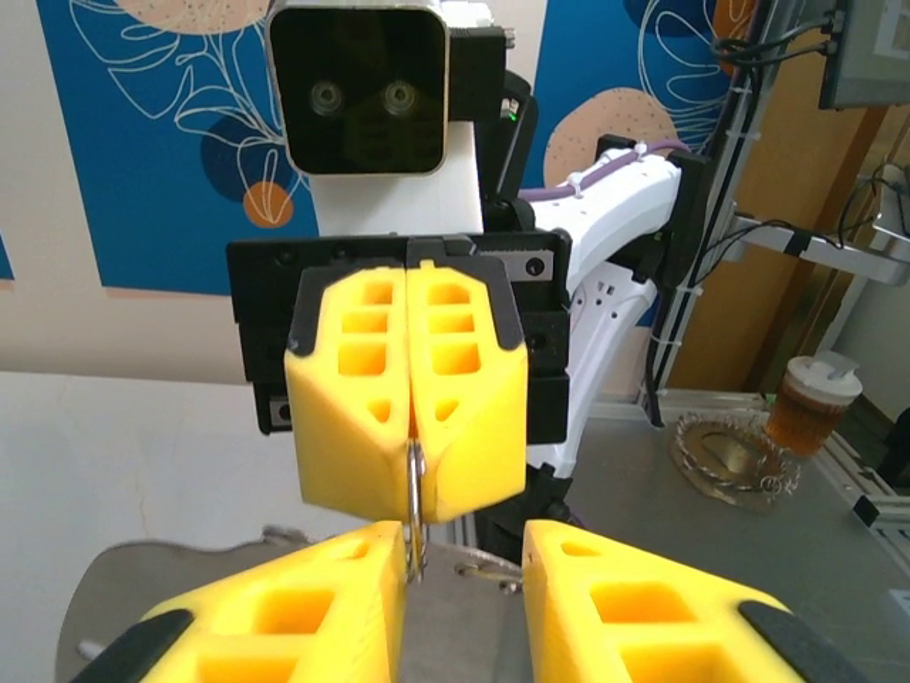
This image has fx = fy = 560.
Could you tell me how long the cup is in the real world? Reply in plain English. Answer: 14.7 cm.
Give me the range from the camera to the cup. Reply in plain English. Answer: Estimated at 73.1 cm.
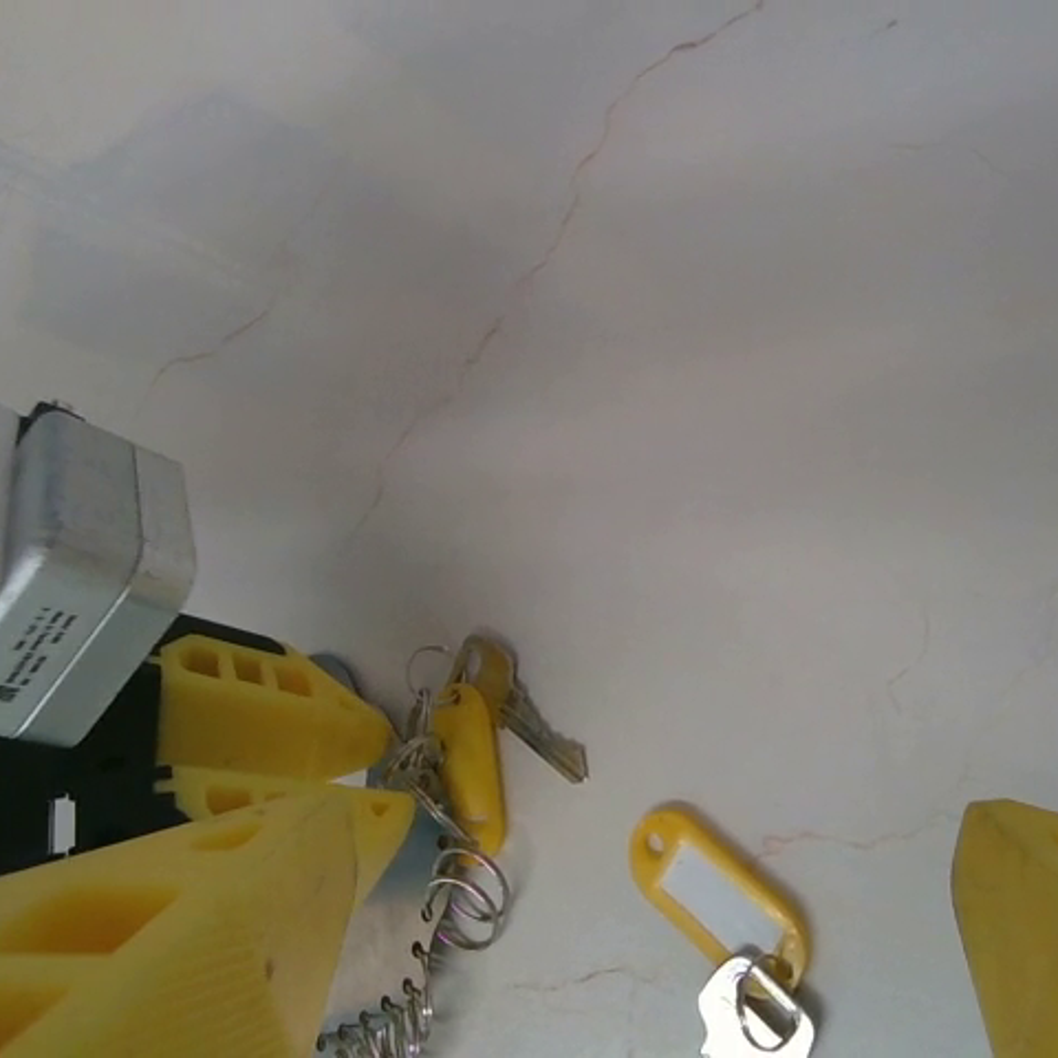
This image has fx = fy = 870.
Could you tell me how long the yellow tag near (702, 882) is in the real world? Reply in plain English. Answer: 4.8 cm.
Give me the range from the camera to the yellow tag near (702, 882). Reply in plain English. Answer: Estimated at 19.7 cm.
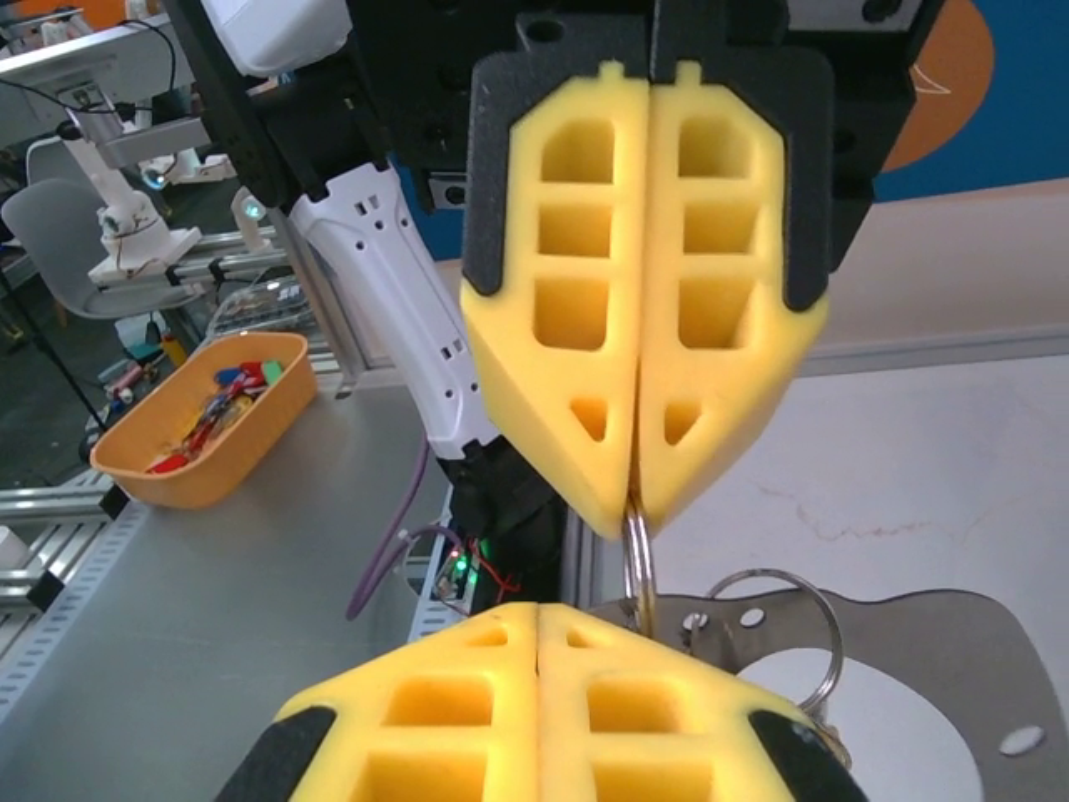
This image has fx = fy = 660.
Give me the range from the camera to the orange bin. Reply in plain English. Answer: Estimated at 75.5 cm.
